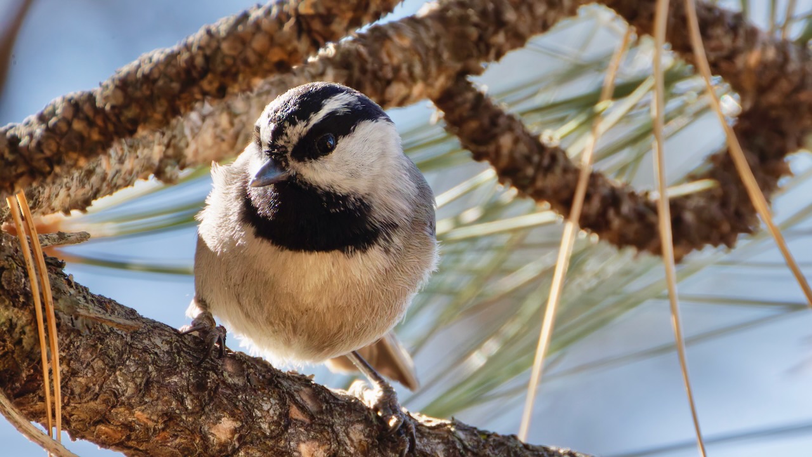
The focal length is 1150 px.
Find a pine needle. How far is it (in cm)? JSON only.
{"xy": [568, 242], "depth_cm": 28.8}
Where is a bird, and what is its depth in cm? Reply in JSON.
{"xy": [318, 240], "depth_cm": 29.7}
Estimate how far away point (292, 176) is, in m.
0.298
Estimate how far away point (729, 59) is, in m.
0.331
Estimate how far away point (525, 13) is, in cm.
30.5
